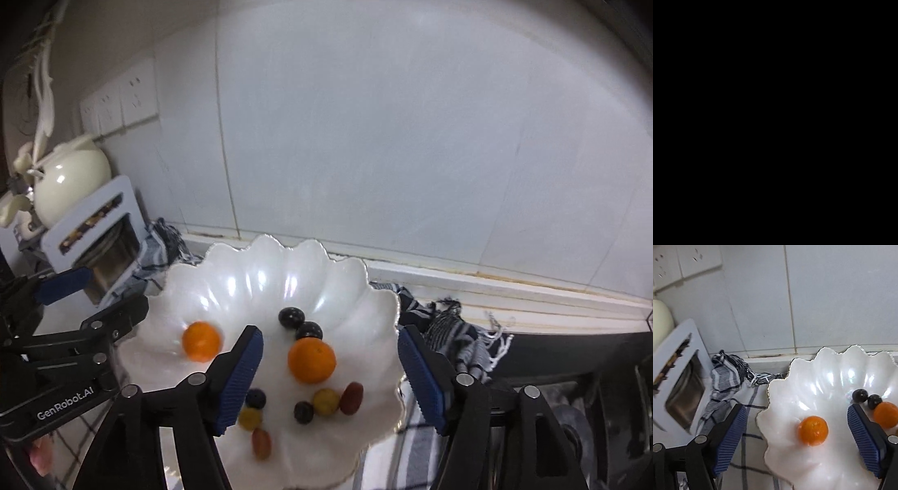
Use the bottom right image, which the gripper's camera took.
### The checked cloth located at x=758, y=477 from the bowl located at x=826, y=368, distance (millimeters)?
221 millimeters

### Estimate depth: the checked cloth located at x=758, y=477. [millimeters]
213 millimeters

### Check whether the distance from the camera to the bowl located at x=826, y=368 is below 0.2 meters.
No

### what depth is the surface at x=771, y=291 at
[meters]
0.263 meters

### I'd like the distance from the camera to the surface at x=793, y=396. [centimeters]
27.1 centimeters

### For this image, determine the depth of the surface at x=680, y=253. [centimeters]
21.5 centimeters

